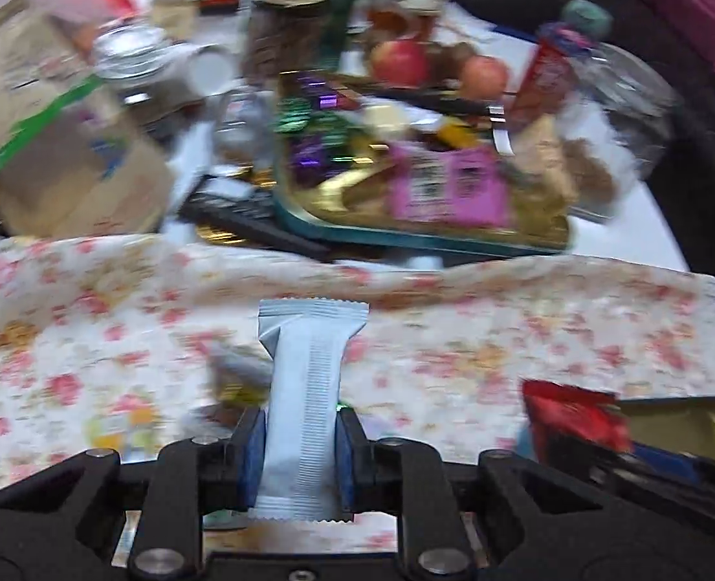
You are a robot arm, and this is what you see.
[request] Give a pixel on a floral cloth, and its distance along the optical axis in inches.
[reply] (x=41, y=351), 12in
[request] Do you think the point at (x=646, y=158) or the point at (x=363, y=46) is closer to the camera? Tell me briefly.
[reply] The point at (x=646, y=158) is in front.
